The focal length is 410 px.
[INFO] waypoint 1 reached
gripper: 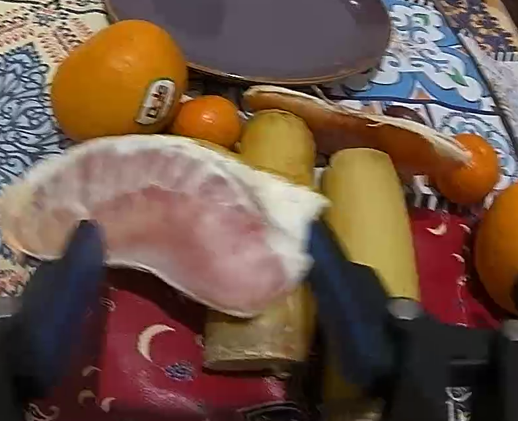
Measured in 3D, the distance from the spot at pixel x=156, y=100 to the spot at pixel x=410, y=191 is 128 mm.
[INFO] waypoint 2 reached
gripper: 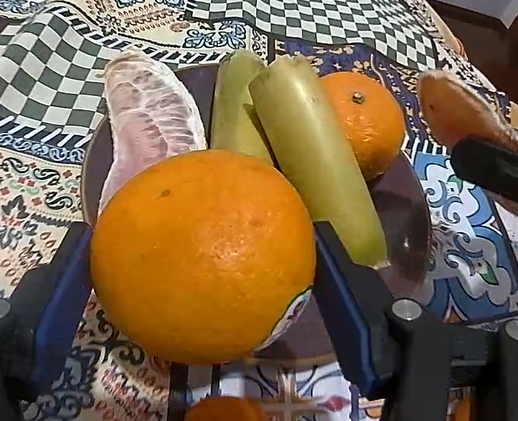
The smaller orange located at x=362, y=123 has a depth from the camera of 207 mm.
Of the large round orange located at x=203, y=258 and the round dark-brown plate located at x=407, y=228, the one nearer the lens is the large round orange.
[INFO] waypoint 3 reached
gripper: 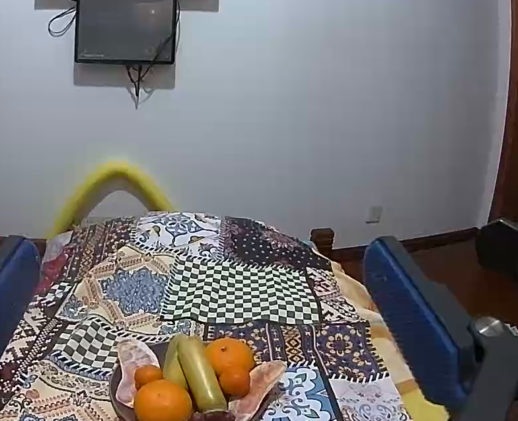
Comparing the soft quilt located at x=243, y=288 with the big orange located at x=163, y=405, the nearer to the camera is the big orange.
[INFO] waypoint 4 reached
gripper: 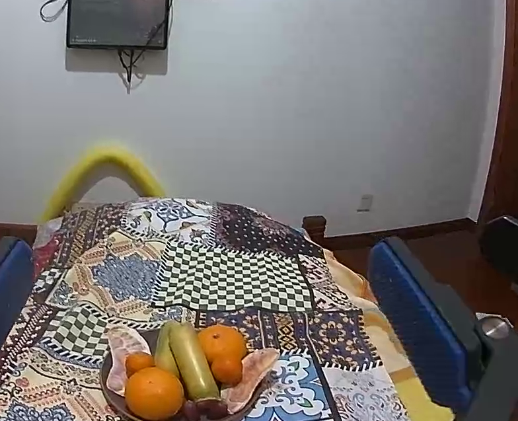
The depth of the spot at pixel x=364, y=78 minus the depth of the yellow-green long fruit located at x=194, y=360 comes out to 1338 mm.
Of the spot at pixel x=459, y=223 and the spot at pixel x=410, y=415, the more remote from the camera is the spot at pixel x=459, y=223.
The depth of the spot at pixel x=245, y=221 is 924 mm.
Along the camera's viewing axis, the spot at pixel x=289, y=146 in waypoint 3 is 1780 mm out.
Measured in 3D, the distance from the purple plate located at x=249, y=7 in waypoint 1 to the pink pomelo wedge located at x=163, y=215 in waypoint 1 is 193 mm.
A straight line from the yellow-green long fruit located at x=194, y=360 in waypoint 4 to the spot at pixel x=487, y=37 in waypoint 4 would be 2329 mm long.
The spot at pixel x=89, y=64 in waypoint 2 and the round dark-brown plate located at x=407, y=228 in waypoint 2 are 228 mm apart.
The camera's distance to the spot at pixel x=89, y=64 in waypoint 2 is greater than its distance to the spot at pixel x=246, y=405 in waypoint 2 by 95 mm.
